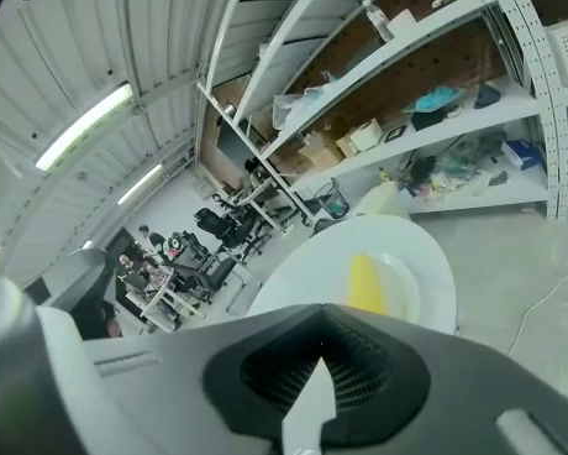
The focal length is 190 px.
3D dist the spot at <315, 261> to the corn seen at <366, 280> (mm) = 236
distance from camera to the corn seen at <366, 280> (mm) = 257
the spot at <315, 261> depth estimate (mm) = 489
